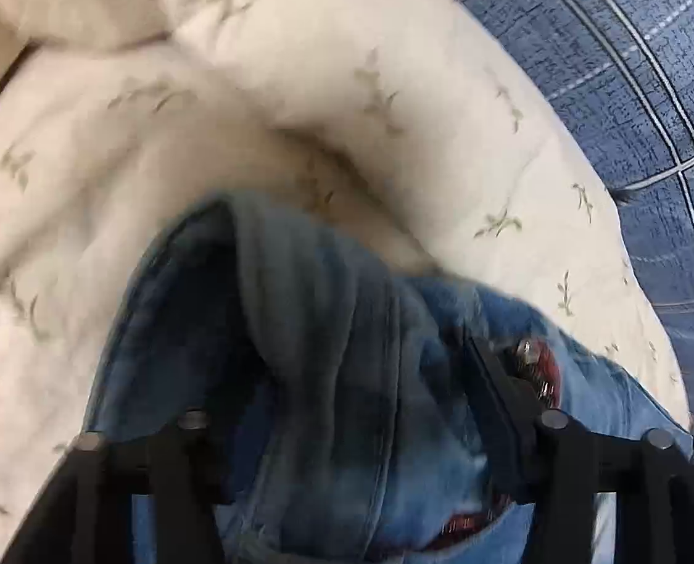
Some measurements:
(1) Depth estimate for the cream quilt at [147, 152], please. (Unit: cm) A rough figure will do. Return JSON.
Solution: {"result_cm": 9}
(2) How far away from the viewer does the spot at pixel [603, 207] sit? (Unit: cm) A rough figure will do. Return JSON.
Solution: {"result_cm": 17}
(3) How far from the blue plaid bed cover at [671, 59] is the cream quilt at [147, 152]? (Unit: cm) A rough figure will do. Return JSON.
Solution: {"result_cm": 24}
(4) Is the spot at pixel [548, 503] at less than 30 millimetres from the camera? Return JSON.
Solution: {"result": false}
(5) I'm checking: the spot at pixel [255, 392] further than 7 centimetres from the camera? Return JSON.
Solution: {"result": true}
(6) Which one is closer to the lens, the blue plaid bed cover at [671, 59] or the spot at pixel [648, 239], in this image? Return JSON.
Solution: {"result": "blue plaid bed cover at [671, 59]"}
